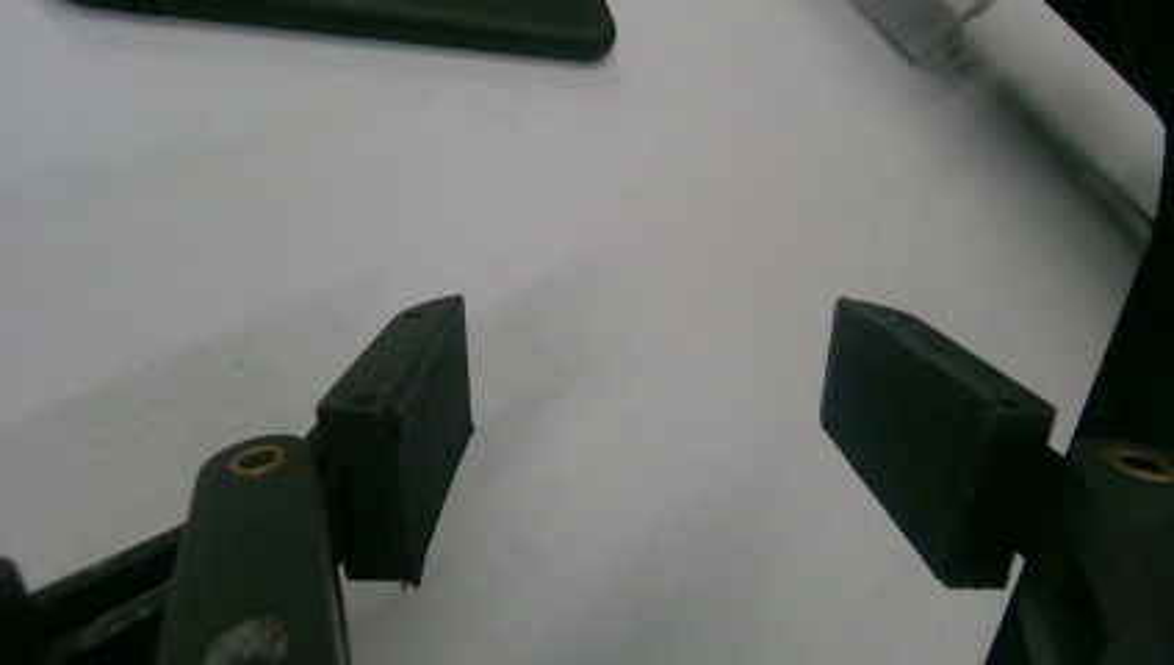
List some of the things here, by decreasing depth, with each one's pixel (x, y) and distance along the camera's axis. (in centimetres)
black plastic object: [937, 433]; 9.7 cm
black plastic object: [394, 430]; 8.7 cm
black plastic object: [109, 610]; 7.3 cm
black plastic object: [256, 580]; 6.4 cm

